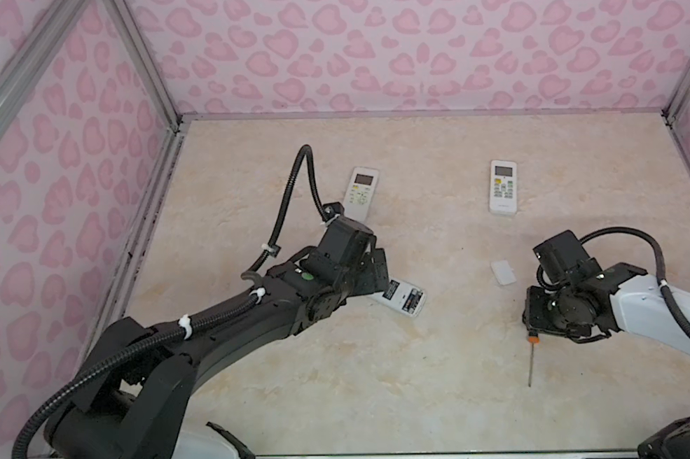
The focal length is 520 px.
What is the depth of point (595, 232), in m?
0.84
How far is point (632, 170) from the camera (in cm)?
114.0
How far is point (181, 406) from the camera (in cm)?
44.6
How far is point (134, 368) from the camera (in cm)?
48.4
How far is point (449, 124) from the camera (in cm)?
121.7
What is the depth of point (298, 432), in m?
0.81
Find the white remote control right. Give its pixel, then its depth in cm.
(504, 194), 106.9 cm
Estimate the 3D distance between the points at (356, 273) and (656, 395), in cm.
51.8
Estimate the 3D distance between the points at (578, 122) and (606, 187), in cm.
19.3
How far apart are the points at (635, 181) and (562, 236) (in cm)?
46.6
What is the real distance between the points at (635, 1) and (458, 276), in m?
0.66
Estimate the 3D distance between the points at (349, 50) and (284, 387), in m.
0.67
